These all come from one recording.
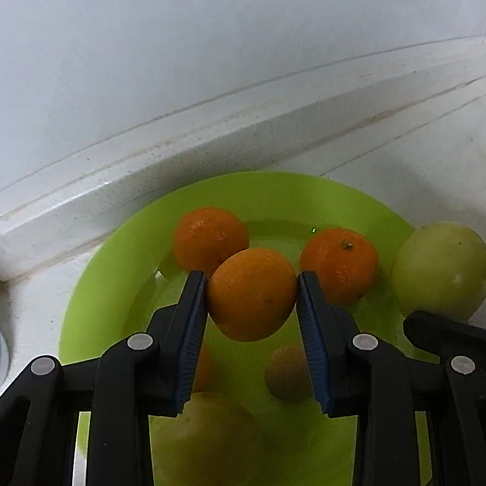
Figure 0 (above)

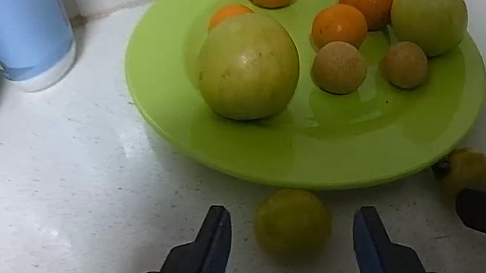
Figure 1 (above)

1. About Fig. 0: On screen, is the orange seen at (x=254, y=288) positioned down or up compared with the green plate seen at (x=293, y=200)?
Down.
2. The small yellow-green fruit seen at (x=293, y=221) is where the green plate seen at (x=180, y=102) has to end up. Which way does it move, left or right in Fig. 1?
Right.
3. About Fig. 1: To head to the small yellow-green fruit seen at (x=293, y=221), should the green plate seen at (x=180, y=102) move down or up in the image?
Down.
